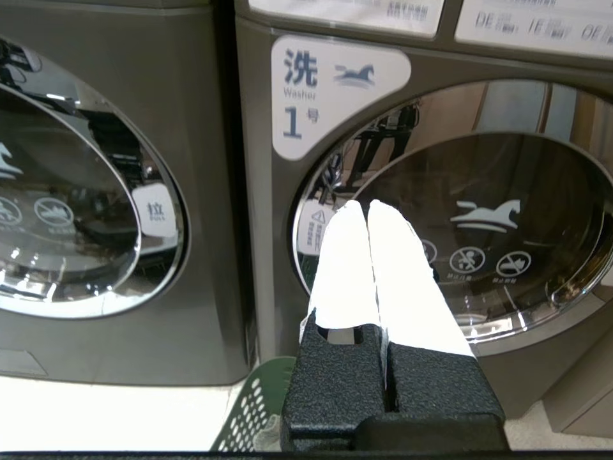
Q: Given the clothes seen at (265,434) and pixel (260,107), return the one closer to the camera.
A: Pixel (260,107).
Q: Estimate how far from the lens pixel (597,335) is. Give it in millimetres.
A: 753 mm.
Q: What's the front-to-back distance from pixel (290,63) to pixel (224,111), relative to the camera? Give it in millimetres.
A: 109 mm.
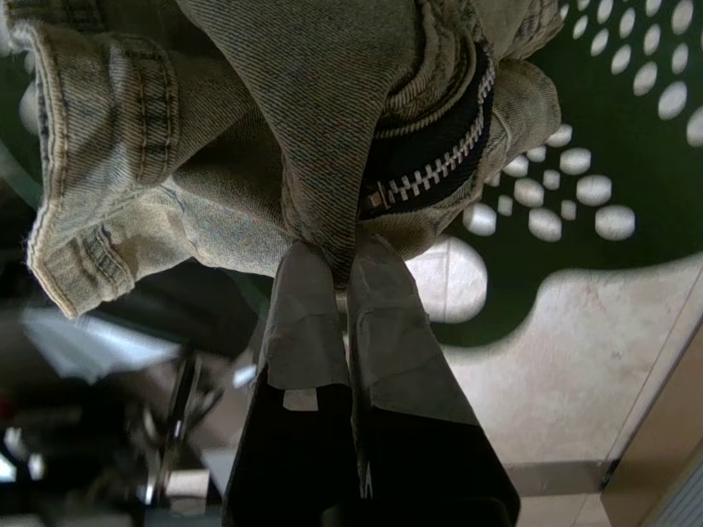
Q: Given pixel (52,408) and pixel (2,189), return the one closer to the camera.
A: Pixel (52,408).
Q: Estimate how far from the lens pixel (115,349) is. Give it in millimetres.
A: 416 mm.
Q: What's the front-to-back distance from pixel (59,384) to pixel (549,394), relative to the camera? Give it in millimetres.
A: 460 mm.
